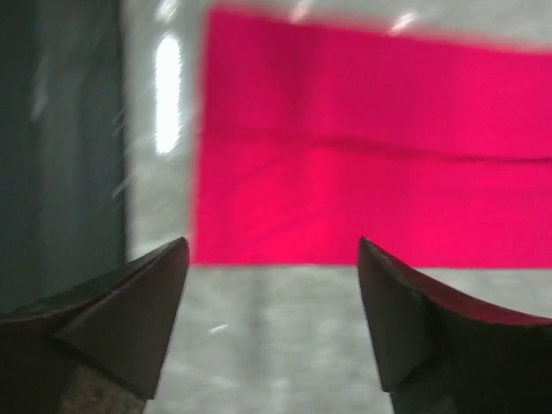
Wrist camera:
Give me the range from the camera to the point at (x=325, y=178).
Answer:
roughly 0.316 meters
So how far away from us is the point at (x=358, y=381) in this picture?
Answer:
roughly 0.329 meters
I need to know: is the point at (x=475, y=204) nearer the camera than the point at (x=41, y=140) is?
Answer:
no
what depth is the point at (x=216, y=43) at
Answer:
roughly 0.303 meters
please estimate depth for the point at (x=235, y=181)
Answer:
roughly 0.307 meters
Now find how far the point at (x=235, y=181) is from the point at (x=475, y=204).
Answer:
roughly 0.230 meters
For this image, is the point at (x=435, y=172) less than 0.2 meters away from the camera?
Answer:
no
